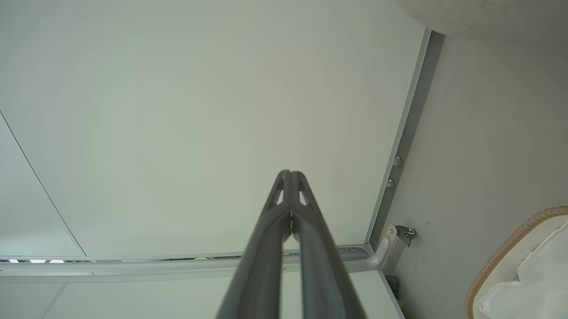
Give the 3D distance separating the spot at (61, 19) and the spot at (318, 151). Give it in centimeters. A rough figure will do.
about 76 centimetres
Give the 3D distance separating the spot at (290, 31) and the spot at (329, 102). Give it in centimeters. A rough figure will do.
about 22 centimetres
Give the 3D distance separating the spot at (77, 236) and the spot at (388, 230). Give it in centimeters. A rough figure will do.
about 116 centimetres
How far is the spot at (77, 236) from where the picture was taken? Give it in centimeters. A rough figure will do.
about 79 centimetres
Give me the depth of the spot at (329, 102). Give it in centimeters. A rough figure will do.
about 64 centimetres
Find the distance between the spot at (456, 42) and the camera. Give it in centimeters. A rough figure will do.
about 55 centimetres
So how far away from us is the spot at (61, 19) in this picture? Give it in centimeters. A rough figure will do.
about 49 centimetres
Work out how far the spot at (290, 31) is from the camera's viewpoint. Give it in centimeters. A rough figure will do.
about 55 centimetres
